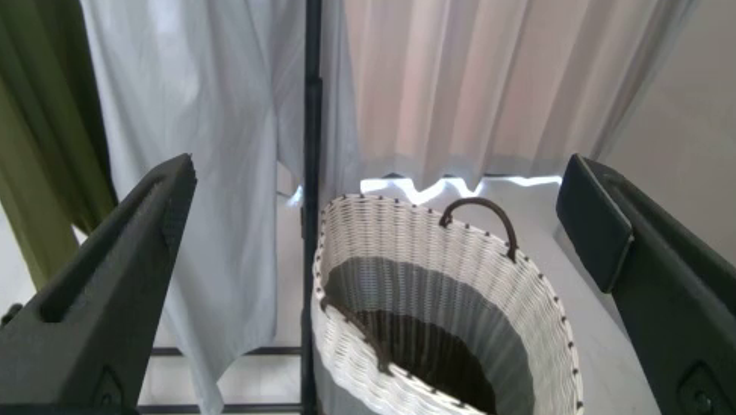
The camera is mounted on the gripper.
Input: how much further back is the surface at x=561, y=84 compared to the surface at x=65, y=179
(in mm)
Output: Roughly 1017 millimeters
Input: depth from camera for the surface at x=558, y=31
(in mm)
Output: Roughly 1477 millimeters
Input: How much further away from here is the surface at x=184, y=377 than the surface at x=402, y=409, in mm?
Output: Roughly 411 millimeters
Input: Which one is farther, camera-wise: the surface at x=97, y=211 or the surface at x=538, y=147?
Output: The surface at x=538, y=147
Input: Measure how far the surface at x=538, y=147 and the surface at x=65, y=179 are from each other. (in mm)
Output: Roughly 1554 millimeters
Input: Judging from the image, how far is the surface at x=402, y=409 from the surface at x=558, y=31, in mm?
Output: Roughly 1234 millimeters
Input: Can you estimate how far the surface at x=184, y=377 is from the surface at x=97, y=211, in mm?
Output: Roughly 595 millimeters
